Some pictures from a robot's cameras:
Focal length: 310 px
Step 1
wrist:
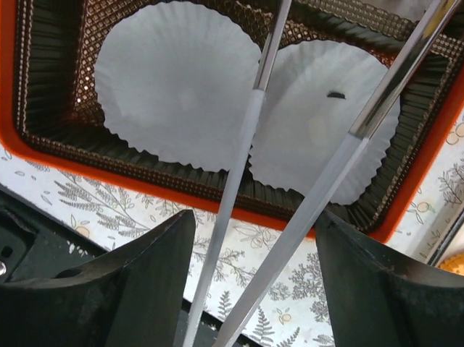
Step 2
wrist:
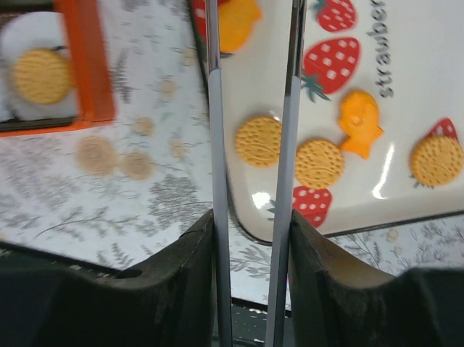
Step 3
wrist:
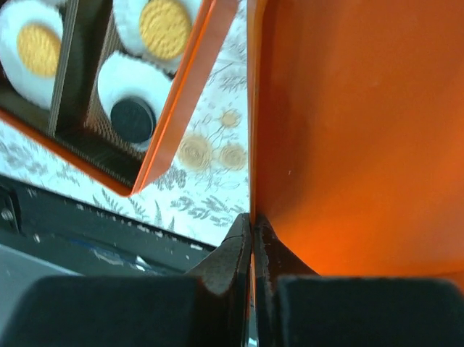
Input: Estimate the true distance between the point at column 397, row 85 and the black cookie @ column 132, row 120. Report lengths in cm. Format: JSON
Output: {"value_cm": 25.4}
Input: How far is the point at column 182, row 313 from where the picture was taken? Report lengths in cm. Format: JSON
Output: {"value_cm": 3.1}
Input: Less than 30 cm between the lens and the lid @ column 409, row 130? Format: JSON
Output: {"value": true}
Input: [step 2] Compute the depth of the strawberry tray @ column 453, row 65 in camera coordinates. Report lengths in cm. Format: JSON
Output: {"value_cm": 26.8}
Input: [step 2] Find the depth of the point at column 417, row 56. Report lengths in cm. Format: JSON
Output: {"value_cm": 26.9}
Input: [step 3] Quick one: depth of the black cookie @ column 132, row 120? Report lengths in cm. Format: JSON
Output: {"value_cm": 31.7}
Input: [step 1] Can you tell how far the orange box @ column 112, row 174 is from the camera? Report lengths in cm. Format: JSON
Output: {"value_cm": 16.2}
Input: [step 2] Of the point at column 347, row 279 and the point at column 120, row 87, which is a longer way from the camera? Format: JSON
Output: {"value": "point at column 120, row 87"}
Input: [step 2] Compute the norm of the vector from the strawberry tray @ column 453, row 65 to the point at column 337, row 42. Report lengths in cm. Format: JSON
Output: {"value_cm": 10.8}
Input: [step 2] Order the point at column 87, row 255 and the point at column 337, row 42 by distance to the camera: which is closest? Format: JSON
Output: {"value": "point at column 337, row 42"}
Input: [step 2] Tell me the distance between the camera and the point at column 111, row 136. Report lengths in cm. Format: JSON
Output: {"value_cm": 30.9}
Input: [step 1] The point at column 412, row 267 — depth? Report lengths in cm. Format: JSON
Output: {"value_cm": 7.4}
